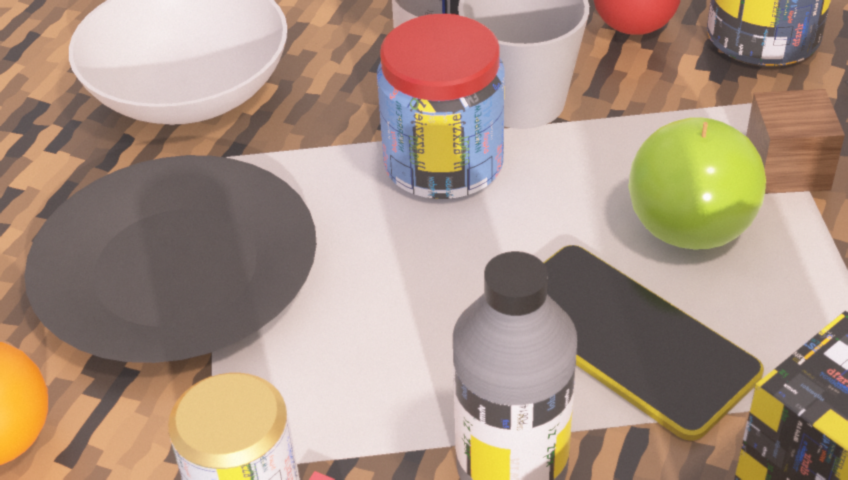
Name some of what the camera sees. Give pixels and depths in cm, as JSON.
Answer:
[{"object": "phone", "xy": [649, 346], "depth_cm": 76.2}, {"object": "plate", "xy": [170, 258], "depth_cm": 83.4}]

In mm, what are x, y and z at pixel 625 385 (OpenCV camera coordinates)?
(114, 83, 743)

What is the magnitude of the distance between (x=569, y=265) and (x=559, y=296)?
0.089 ft

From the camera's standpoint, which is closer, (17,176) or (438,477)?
(438,477)

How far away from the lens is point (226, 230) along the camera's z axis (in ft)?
2.79

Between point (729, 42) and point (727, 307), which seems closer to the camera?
point (727, 307)

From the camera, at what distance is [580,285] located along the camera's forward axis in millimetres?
799

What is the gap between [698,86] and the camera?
94.5 cm

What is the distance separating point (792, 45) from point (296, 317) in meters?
0.41

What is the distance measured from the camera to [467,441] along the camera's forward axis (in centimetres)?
67.4

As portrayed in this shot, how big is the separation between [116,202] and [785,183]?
1.442 feet

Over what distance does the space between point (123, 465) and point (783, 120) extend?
461mm

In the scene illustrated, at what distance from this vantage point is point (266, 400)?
1.920 ft

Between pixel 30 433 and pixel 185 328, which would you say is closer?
pixel 30 433

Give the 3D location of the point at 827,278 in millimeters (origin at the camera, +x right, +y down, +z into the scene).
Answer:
(249, 24, 807)

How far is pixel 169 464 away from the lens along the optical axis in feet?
2.38

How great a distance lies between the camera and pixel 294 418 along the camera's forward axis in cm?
74.5

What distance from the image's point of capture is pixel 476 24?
2.756 ft
